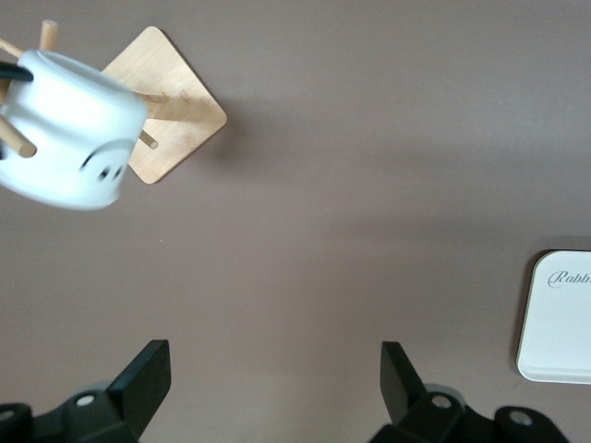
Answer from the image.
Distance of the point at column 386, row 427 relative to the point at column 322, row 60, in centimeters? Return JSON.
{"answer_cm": 48.7}

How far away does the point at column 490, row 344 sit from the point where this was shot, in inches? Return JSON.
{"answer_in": 22.6}

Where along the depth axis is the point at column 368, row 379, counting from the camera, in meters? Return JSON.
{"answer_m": 0.601}

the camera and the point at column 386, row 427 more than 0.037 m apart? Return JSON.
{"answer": true}

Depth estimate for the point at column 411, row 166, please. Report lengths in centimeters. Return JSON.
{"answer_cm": 51.5}

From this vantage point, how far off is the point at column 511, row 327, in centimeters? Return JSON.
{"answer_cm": 56.4}

